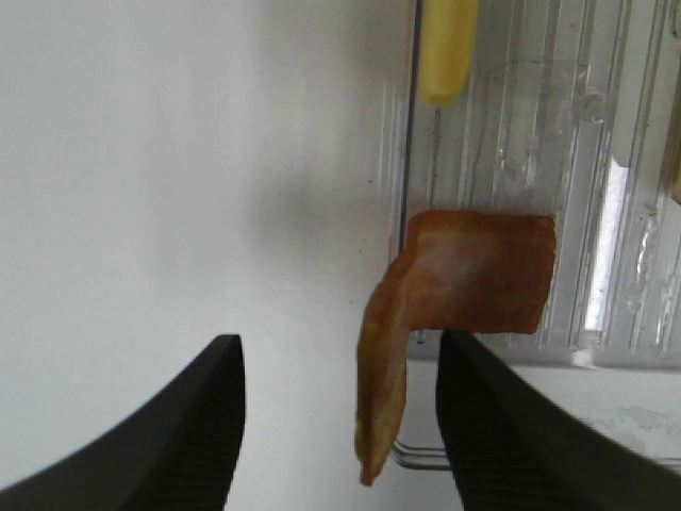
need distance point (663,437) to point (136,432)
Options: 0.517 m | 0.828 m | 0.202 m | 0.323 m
0.202 m
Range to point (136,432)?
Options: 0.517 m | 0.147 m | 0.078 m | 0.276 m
0.078 m
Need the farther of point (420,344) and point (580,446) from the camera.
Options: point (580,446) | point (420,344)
point (420,344)
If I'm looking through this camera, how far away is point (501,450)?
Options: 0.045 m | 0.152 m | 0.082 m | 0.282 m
0.082 m
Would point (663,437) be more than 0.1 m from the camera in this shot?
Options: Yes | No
Yes
